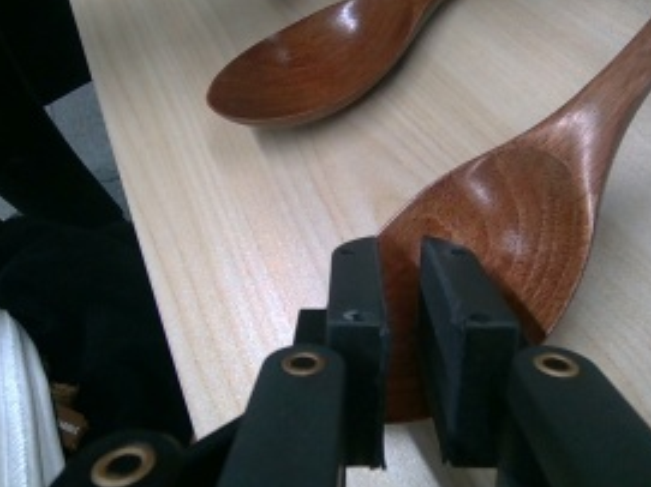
> I want to know how far the point at (313, 255) is from the point at (251, 375). Report lengths in centimeters. No need to be exact.
3 centimeters
> What distance separates the point at (373, 205) from the camera? Report lengths in centimeters. No need to be exact.
13 centimeters
> The point at (313, 255) — depth? Report lengths in centimeters. No need to be exact.
13 centimeters
> Depth of the point at (181, 39) from the viewer? Report lengths in centimeters. No need to be exact.
21 centimeters
> Give me the depth of the point at (152, 128). Report lengths in centimeters. No need to be exact.
19 centimeters
